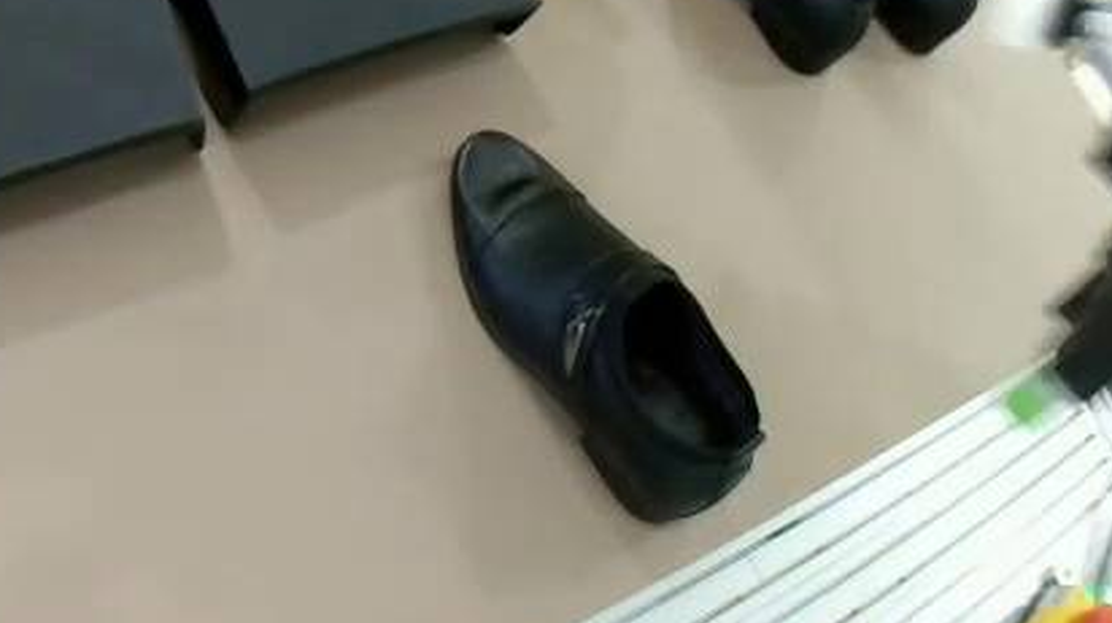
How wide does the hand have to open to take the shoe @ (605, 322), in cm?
It measures about 10.2 centimeters.
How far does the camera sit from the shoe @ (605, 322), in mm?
It's 524 millimeters away.
